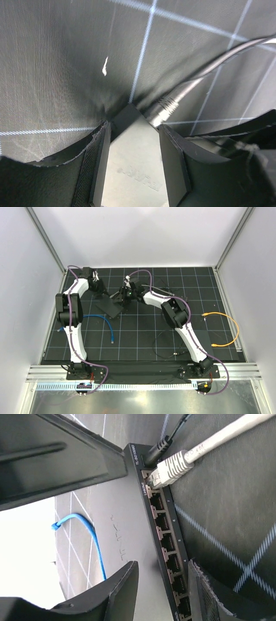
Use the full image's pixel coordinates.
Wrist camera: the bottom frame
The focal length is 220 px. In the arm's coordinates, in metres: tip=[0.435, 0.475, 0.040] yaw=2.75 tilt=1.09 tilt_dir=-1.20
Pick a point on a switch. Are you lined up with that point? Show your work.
Switch: pixel (146, 551)
Spot straight below the gripper: (162, 566)
Error right in the picture ≈ -0.005 m
Error up in the picture ≈ 0.011 m
Picture right, in the arm's axes = (cos(yaw), sin(yaw)) = (cos(2.75), sin(2.75)) = (-0.924, 0.382)
Picture up, in the arm's axes = (-sin(yaw), cos(yaw)) = (-0.382, -0.924)
Move = error right · picture right + error up · picture up = -0.005 · (-0.924, 0.382) + 0.011 · (-0.382, -0.924) = (0.000, -0.012) m
Target = tip + move = (0.435, 0.475) + (0.000, -0.012) = (0.435, 0.463) m
Length of the move = √(0.000² + (-0.012)²) = 0.012 m
Lined up (within 0.02 m)? 0.012 < 0.02, so yes
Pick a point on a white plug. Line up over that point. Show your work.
White plug: pixel (168, 470)
Spot straight below the gripper: (162, 566)
Error right in the picture ≈ 0.006 m
Error up in the picture ≈ 0.061 m
Picture right, in the arm's axes = (cos(yaw), sin(yaw)) = (cos(2.75), sin(2.75)) = (-0.924, 0.382)
Picture up, in the arm's axes = (-sin(yaw), cos(yaw)) = (-0.382, -0.924)
Move = error right · picture right + error up · picture up = 0.006 · (-0.924, 0.382) + 0.061 · (-0.382, -0.924) = (-0.029, -0.054) m
Target = tip + move = (0.435, 0.475) + (-0.029, -0.054) = (0.406, 0.421) m
Length of the move = √((-0.029)² + (-0.054)²) = 0.061 m
Lined up before moving (within 0.02 m)? 0.061 ≥ 0.02, so no
